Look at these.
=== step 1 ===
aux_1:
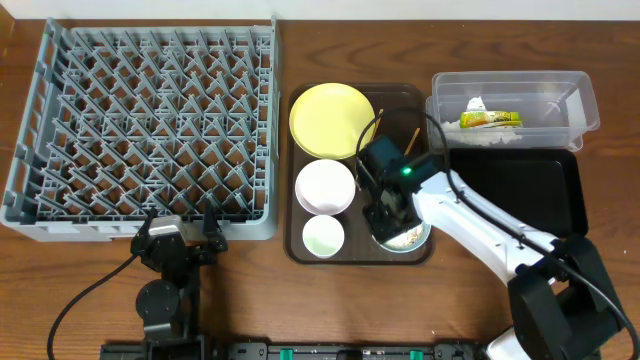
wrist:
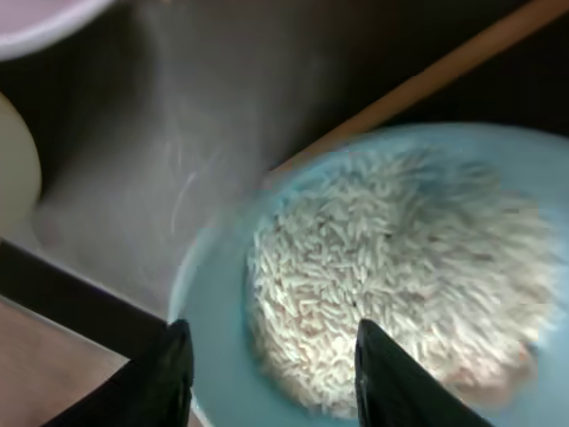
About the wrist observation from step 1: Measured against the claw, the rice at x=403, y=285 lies right.
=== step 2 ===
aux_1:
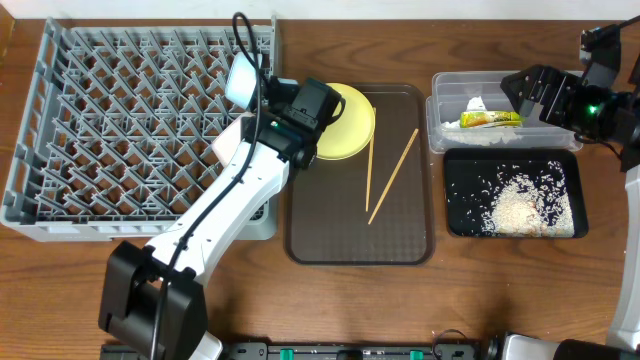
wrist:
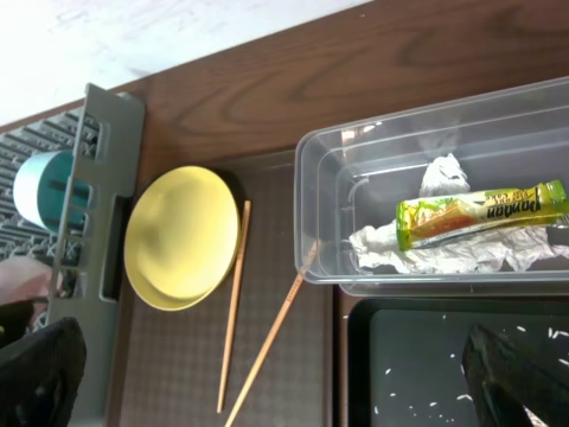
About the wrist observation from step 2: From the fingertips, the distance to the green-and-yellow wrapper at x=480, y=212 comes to 28.9 cm.
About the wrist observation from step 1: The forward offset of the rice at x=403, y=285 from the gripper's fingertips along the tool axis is 3.2 cm.
